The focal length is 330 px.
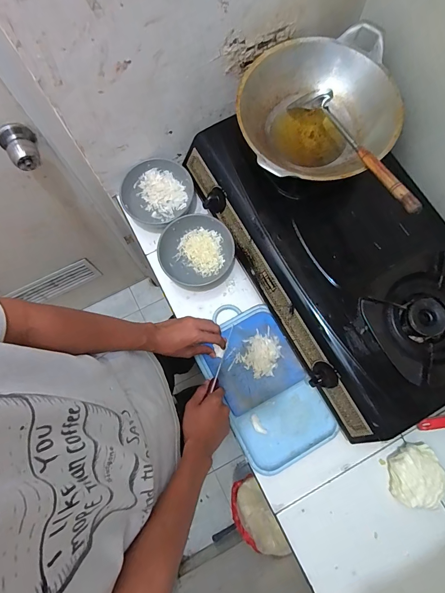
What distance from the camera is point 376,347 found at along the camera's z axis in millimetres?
593

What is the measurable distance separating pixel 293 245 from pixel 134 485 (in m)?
0.482

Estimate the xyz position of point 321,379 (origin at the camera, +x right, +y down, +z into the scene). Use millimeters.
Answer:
(186, 156, 613)

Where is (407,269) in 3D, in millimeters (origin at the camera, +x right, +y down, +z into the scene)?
(353, -52, 620)

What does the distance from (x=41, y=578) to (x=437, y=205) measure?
0.847 m

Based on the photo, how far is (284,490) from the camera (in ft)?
2.154

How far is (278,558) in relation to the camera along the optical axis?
3.303 feet

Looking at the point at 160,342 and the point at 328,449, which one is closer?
the point at 160,342

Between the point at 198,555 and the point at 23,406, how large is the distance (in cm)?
140.3

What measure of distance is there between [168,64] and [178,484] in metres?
0.678

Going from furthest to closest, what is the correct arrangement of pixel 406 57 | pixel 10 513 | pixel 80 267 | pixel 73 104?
pixel 80 267 > pixel 406 57 > pixel 73 104 > pixel 10 513

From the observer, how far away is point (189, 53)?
0.556 metres

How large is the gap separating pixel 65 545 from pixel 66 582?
28mm

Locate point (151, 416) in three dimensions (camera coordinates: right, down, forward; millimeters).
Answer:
(-109, 184, 497)

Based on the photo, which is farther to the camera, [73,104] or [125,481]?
[73,104]

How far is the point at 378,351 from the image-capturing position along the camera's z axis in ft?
1.938

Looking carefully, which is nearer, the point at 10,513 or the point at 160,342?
the point at 10,513

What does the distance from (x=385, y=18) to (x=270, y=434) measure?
0.826 metres

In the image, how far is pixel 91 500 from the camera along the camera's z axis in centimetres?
31.9

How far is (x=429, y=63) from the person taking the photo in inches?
23.45

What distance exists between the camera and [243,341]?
27.16 inches

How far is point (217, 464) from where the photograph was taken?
140.7 centimetres

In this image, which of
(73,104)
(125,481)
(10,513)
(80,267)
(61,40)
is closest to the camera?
(10,513)
